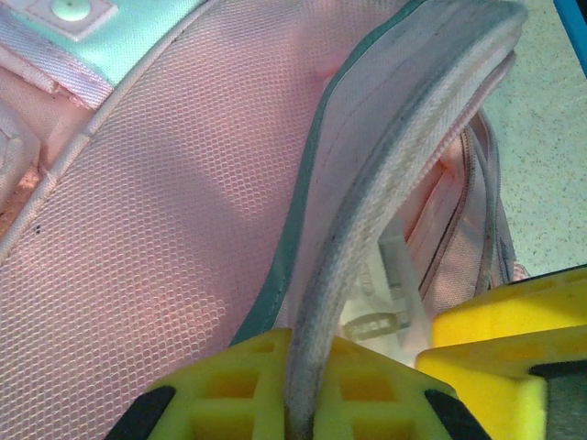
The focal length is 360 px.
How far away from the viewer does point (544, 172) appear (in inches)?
13.38

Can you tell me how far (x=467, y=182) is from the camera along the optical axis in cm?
17.2

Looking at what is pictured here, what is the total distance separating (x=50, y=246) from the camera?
0.365 ft

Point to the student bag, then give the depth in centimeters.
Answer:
(165, 202), 12.2 centimeters

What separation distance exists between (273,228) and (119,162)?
5.8cm

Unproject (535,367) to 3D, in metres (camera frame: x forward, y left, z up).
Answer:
(0.074, -0.051, -0.031)

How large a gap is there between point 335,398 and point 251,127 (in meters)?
0.11

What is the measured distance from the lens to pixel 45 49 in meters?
0.13

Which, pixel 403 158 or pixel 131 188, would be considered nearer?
pixel 403 158

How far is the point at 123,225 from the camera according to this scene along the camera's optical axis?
0.383ft

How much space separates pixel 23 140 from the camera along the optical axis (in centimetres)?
11.7

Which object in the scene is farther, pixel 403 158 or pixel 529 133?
pixel 529 133

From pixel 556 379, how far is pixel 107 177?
13.2 centimetres

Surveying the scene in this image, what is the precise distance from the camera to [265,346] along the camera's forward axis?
0.264ft

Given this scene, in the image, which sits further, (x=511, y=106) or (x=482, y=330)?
(x=511, y=106)

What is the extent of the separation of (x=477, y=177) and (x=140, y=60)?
16.0 cm

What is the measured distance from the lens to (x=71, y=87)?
126 millimetres

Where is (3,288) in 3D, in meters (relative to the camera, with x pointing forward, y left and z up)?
(0.105, 0.086, -0.020)
